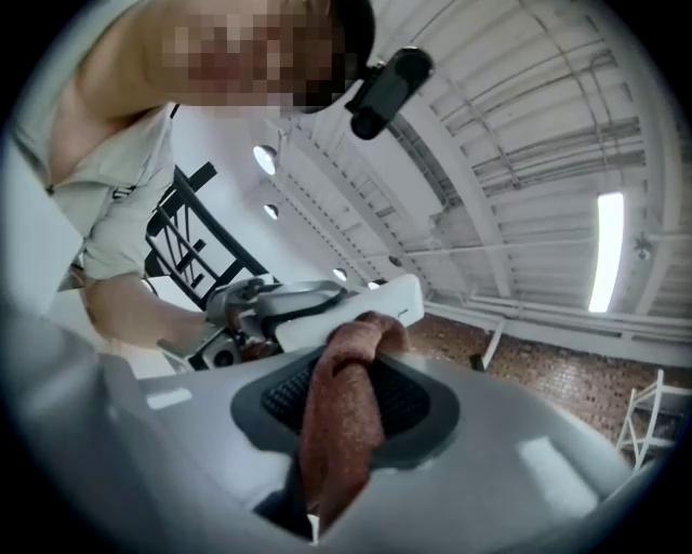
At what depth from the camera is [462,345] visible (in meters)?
2.253

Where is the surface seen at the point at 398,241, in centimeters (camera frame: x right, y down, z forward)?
(105.6, -59.7, 326.8)

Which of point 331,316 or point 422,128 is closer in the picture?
point 331,316

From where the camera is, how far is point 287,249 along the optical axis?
5.823 metres

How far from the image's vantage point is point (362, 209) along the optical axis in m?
3.004

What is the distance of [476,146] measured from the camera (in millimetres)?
1099

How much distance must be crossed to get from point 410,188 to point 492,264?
1.401 metres

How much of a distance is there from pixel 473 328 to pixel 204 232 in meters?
6.825

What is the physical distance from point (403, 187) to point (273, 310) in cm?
210.2

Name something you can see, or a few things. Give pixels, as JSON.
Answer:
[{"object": "cloth", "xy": [340, 427]}]

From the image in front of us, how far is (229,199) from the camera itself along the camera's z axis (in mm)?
4919

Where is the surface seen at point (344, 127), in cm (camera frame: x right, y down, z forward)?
(-4.2, -202.6, 187.0)

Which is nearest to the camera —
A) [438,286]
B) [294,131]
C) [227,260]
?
[294,131]

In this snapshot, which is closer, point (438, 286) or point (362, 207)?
point (362, 207)

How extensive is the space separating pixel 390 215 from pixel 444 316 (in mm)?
2244

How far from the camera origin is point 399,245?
129.09 inches

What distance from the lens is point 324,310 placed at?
0.127 metres

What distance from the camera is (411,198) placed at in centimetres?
184.3
